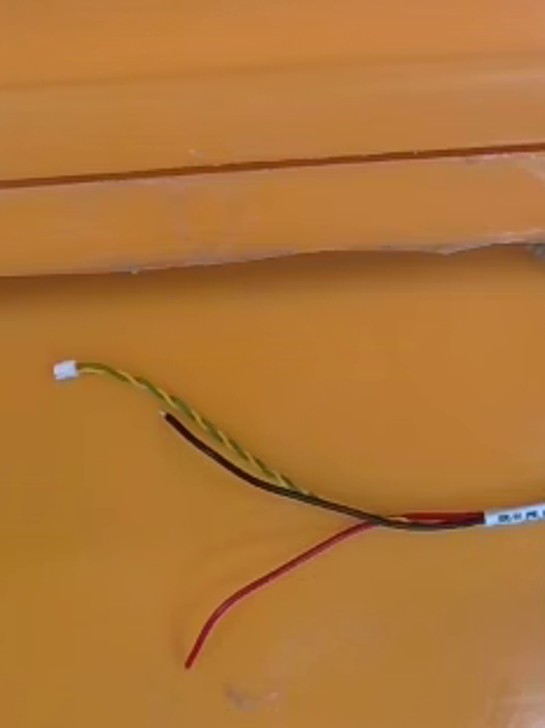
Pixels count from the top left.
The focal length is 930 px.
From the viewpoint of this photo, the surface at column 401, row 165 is 17 cm away.
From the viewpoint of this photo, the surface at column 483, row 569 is 26 cm away.
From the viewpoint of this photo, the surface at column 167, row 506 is 25 cm away.
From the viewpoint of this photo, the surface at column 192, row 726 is 26 cm away.
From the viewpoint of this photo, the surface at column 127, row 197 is 17 cm away.
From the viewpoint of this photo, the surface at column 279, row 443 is 25 cm away.
